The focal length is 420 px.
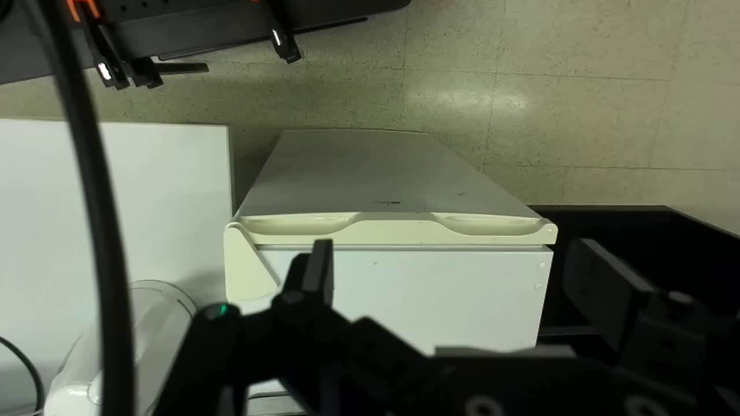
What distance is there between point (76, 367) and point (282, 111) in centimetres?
93.0

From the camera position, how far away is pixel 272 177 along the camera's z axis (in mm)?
806

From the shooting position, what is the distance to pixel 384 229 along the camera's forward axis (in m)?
0.598

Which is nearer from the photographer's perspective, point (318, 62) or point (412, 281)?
point (412, 281)

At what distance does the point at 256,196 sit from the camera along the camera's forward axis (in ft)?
2.257

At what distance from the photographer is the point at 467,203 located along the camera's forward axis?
66.4cm

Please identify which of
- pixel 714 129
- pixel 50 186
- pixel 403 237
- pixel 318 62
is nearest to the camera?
pixel 403 237

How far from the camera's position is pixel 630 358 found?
0.086 m

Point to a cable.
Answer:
(95, 174)

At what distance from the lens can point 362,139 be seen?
3.955ft

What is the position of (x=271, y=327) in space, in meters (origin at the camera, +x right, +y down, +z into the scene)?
(-0.026, 0.031, 0.111)

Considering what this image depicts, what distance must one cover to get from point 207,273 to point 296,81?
77.4 centimetres

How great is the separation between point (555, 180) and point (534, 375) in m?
1.523

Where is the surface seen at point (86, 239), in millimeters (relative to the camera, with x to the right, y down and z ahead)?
(-472, 50, 704)

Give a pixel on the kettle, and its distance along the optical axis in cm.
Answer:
(159,326), 63.6 cm

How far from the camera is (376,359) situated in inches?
3.35

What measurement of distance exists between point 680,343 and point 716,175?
1.851 m

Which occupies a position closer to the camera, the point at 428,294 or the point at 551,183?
the point at 428,294

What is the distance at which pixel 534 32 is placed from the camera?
131.7cm
